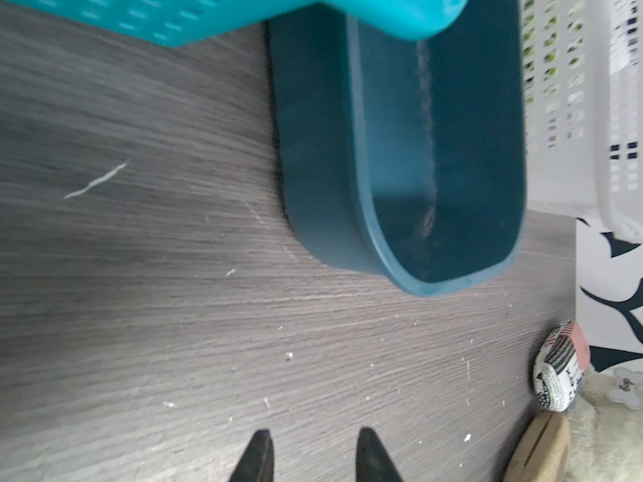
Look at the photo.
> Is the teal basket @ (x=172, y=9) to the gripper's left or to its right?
left
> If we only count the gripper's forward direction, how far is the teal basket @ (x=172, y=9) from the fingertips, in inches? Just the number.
2.3
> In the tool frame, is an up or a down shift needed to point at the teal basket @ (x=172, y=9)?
up
